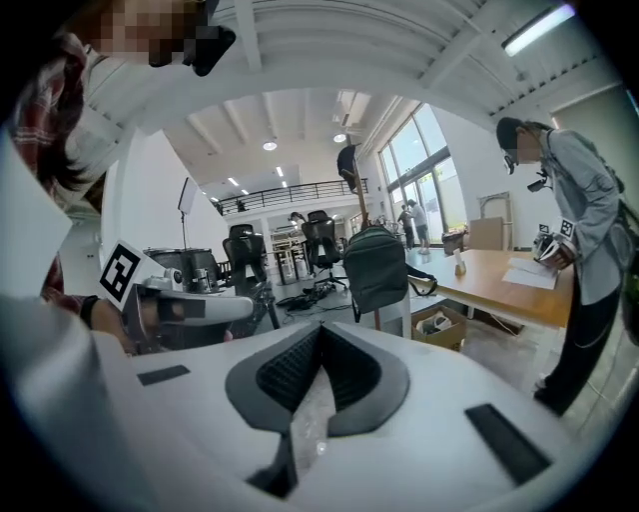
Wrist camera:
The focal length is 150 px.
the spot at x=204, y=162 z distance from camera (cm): 501
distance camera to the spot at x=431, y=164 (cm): 347
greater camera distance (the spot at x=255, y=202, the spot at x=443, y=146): spot at x=255, y=202
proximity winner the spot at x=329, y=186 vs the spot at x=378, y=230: spot at x=378, y=230
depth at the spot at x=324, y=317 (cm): 149
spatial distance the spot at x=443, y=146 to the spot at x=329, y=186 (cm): 493
